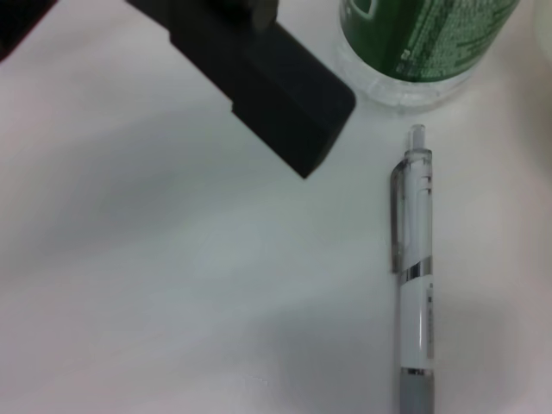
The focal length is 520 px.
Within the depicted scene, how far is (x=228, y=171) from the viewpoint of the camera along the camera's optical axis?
8.41 inches

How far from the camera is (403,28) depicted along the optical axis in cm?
16.4

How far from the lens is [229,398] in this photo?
191 millimetres

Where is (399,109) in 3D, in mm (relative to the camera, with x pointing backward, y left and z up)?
(-219, -49, 41)

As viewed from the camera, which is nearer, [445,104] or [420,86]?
[420,86]

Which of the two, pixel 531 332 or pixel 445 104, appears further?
pixel 445 104

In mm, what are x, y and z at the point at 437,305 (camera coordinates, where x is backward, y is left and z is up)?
(-200, -60, -37)

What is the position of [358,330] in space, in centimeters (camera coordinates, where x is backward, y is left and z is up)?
(-19.7, -2.9, -4.6)

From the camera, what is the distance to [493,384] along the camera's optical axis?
0.630ft

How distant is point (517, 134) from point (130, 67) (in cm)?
16.5

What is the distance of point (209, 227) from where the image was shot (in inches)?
8.17

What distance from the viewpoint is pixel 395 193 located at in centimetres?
21.0

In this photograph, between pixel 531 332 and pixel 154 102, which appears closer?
pixel 531 332

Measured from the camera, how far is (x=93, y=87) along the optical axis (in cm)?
22.4

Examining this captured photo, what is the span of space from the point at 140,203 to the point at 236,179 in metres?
0.040

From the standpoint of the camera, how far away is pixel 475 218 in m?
0.208

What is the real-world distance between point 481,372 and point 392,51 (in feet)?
0.393

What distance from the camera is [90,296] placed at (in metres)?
0.201

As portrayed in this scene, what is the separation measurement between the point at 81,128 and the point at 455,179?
155 mm

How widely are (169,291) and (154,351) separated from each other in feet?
0.074
